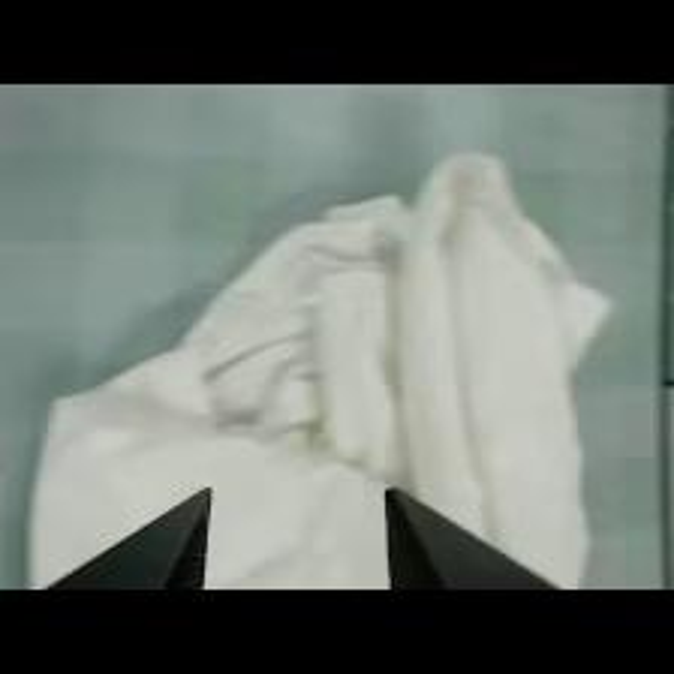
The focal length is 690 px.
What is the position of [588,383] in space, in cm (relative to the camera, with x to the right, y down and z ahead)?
(16.1, 0.5, 37.6)

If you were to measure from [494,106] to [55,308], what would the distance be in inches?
9.85

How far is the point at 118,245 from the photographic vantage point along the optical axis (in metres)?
0.325

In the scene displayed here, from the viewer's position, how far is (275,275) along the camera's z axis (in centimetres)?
33.1

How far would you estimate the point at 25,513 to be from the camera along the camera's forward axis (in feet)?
1.004

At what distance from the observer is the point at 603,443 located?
0.375m

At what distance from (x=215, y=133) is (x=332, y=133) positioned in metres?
0.059

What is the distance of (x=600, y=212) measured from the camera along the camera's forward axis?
38.5 centimetres

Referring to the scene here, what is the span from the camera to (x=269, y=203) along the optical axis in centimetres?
34.1

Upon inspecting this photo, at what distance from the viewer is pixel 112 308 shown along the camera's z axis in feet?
1.065

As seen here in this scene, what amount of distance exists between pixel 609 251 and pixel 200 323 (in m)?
0.232

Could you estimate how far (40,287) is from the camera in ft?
1.040

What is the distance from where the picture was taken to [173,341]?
328 mm

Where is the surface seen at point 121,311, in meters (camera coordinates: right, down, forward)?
(-0.081, -0.030, 0.325)

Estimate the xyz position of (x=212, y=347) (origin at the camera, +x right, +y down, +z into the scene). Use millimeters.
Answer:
(-37, -13, 321)

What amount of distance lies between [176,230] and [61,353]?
3.12 inches

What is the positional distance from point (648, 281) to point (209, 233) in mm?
247

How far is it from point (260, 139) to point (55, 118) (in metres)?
0.096
